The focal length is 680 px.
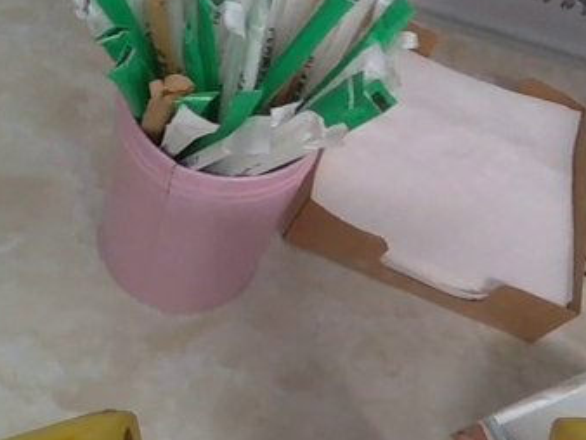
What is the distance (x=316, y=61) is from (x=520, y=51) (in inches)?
17.11

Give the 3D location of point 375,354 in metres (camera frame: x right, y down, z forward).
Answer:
(0.056, 0.091, 0.463)

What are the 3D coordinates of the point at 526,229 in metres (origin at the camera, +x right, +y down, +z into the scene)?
(0.172, 0.007, 0.493)

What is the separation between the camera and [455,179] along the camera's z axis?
49.7cm

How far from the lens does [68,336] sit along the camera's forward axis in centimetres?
41.2

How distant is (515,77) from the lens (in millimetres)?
648

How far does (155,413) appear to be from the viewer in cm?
40.5

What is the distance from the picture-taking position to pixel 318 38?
0.308m

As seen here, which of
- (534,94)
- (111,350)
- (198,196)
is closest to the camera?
(198,196)

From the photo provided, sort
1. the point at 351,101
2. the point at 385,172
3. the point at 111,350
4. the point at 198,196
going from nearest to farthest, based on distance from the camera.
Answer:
the point at 351,101
the point at 198,196
the point at 111,350
the point at 385,172

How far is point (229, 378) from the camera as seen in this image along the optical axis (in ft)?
1.400

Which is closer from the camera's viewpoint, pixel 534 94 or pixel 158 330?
pixel 158 330

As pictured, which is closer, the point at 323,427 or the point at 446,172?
the point at 323,427

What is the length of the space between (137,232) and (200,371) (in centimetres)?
10.3

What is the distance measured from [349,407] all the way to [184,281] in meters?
0.136

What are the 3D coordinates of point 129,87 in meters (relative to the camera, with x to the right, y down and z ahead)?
(-0.062, -0.051, 0.263)

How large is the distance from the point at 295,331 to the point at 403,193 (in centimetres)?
12.0

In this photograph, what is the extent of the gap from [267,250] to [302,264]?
0.086 feet

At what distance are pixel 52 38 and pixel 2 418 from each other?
277 millimetres

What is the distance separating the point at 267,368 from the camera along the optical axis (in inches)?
17.19

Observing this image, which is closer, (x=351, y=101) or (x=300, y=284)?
(x=351, y=101)

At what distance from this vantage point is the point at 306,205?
44.1 centimetres

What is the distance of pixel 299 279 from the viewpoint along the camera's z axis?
474 mm
